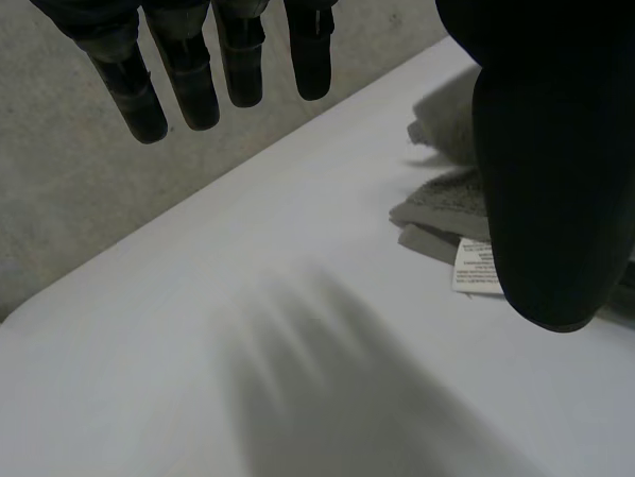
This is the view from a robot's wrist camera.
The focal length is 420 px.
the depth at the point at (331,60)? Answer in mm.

692 mm

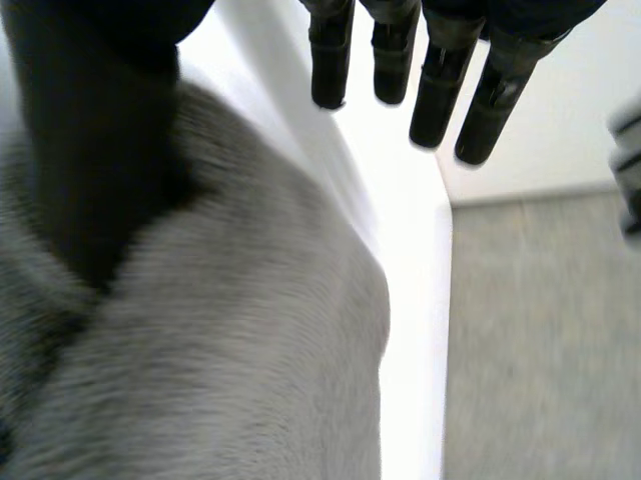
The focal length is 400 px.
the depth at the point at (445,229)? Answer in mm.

754 mm

